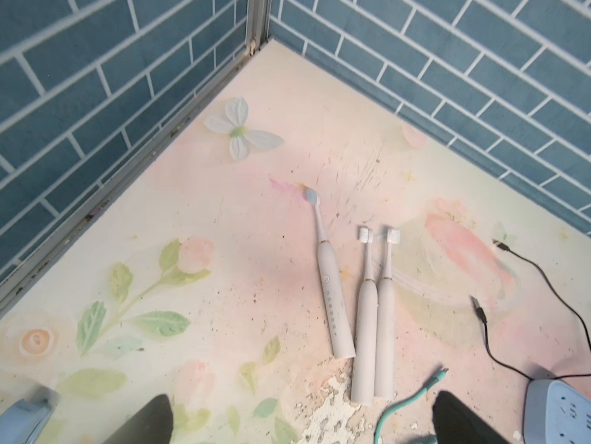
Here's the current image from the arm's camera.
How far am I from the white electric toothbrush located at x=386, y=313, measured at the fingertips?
~263 mm
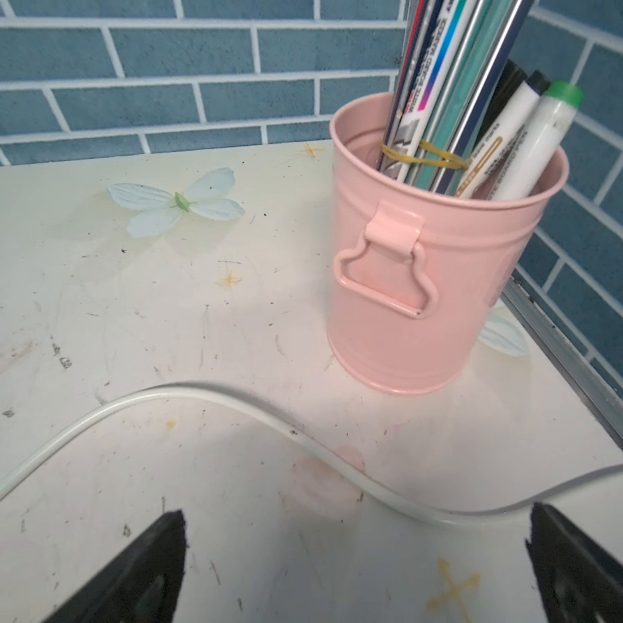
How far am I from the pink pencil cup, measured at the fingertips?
~88 mm
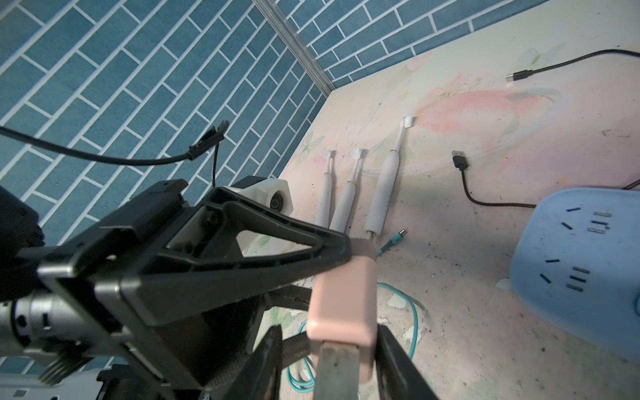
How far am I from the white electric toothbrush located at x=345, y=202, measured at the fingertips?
~295 mm
